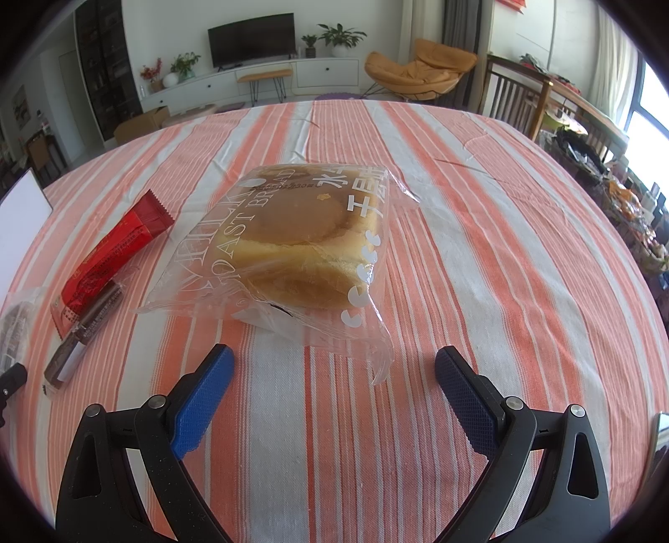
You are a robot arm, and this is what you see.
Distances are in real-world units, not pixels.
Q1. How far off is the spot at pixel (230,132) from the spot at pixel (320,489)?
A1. ~37.1 cm.

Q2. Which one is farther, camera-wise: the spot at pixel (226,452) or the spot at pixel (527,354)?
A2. The spot at pixel (527,354).

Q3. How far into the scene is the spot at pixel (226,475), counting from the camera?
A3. ~7.9 cm.

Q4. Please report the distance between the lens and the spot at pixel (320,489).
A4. ~7.8 cm.

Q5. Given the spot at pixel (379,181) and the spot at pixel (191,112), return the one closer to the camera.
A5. The spot at pixel (379,181).

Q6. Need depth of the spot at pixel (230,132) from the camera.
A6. ~28.7 cm.

